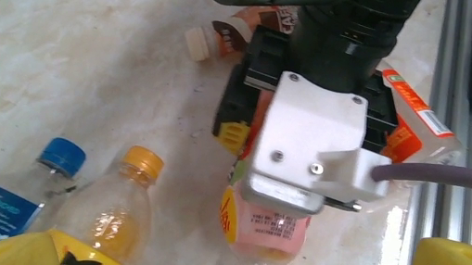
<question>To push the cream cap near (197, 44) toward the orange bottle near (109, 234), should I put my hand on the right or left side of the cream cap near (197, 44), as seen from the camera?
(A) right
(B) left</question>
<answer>A</answer>
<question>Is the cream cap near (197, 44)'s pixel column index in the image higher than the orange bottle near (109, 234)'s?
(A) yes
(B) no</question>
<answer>A</answer>
